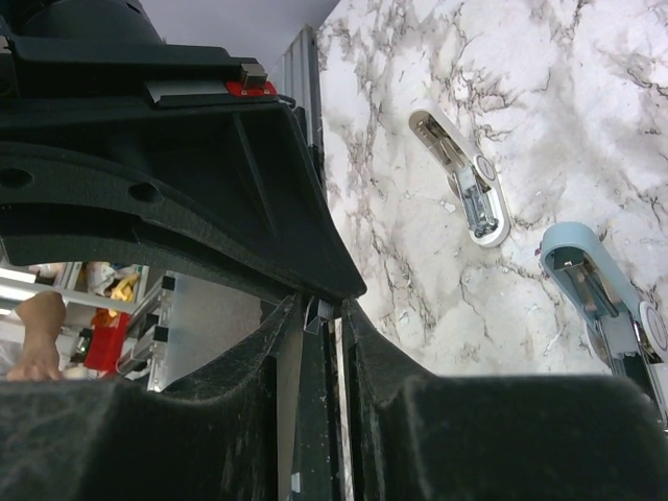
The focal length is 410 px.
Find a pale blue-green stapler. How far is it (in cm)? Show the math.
Location: (627, 331)
Edge pixels: (590, 341), (640, 300)
Apparent size = sqrt((640 - 590)^2 + (341 - 300)^2) = 65 px
True size ≈ 3.1 cm
Depth = focal length * true size / apparent size = 410 * 3.1 / 65 = 19.6 cm
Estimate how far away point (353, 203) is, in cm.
43.9
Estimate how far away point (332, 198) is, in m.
0.476
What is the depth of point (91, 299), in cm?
192.4
